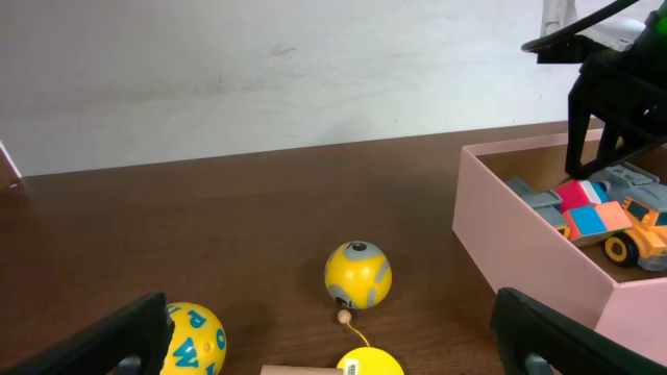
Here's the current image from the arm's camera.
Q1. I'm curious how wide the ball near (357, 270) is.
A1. Side to side, the width of the ball near (357, 270) is about 5.5 centimetres.

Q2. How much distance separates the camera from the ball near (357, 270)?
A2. Relative to the camera, the ball near (357, 270) sits at a depth of 27.0 centimetres.

